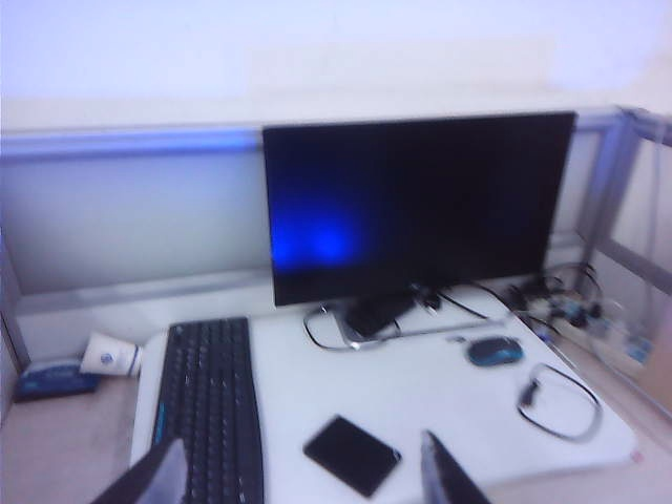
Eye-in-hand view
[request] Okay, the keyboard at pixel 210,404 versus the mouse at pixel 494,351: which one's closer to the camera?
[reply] The keyboard
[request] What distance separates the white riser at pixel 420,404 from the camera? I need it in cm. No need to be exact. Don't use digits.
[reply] Seventy-six centimetres
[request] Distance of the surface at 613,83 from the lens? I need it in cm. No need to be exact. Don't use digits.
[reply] Ninety-nine centimetres
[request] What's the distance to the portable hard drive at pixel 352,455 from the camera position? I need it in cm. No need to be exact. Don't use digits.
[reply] Sixty-seven centimetres
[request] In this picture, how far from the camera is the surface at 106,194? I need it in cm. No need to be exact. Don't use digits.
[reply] Seventy-nine centimetres
